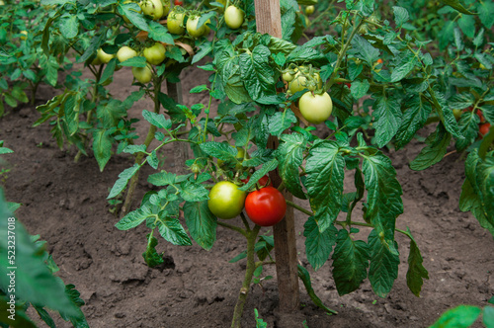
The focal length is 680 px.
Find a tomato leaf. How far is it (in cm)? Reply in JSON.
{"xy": [382, 196], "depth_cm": 98.7}
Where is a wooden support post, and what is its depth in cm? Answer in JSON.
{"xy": [180, 145], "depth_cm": 159.7}
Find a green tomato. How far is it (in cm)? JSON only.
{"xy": [226, 200], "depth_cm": 108.7}
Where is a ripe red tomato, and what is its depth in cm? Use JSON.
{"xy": [266, 206], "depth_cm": 107.9}
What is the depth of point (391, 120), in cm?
108.6
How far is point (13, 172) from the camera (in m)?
1.82
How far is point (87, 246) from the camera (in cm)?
159.4
